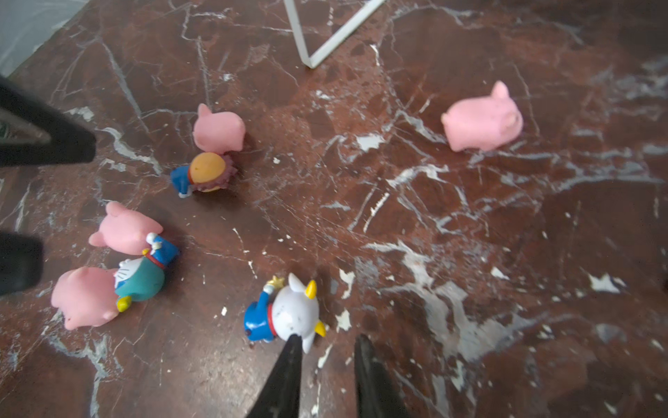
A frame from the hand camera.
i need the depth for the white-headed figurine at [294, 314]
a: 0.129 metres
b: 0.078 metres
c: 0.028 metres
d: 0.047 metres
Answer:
a
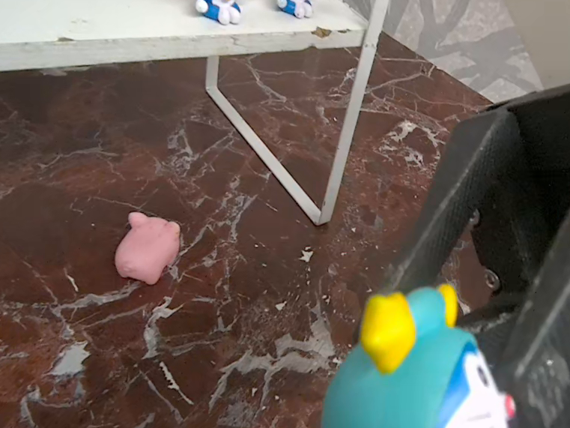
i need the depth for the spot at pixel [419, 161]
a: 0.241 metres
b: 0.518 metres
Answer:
b
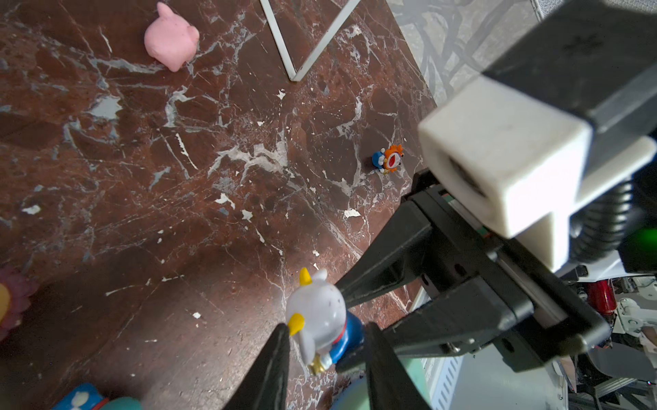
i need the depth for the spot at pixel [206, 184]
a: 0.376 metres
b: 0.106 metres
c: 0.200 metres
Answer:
c
